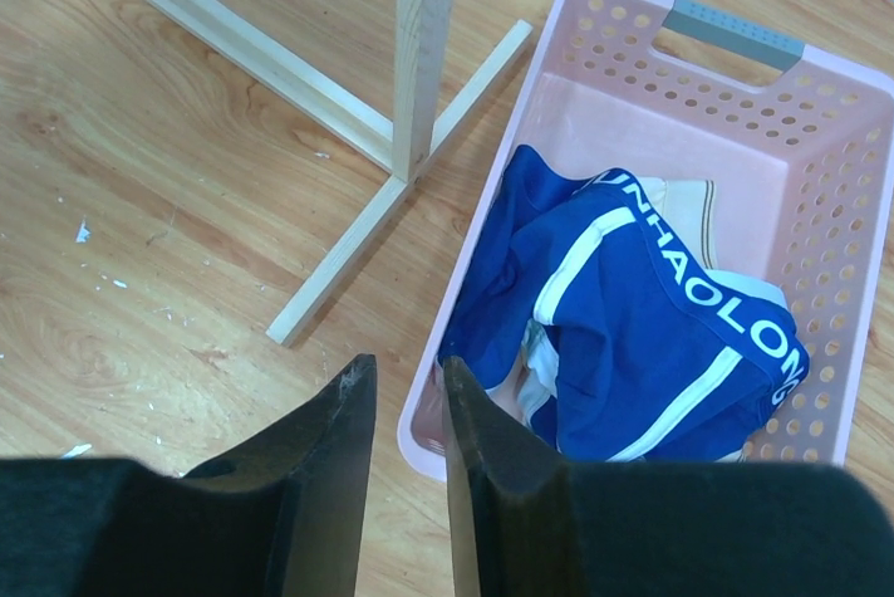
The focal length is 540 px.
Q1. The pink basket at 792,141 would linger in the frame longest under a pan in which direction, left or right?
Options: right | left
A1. right

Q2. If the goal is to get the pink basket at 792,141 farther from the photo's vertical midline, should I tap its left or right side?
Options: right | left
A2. left

